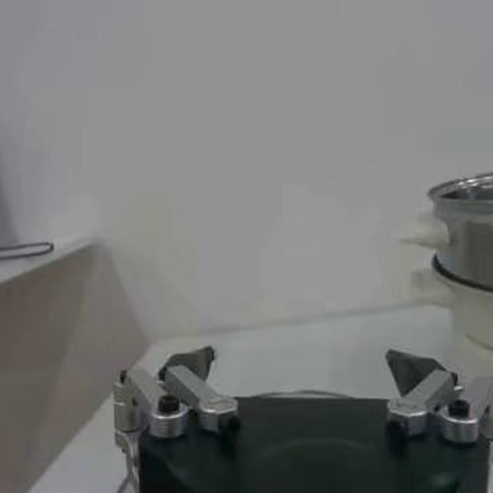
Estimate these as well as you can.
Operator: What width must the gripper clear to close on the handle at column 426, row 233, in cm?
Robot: Approx. 3.6 centimetres.
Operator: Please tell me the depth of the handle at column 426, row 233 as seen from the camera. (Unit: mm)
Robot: Approx. 411 millimetres.
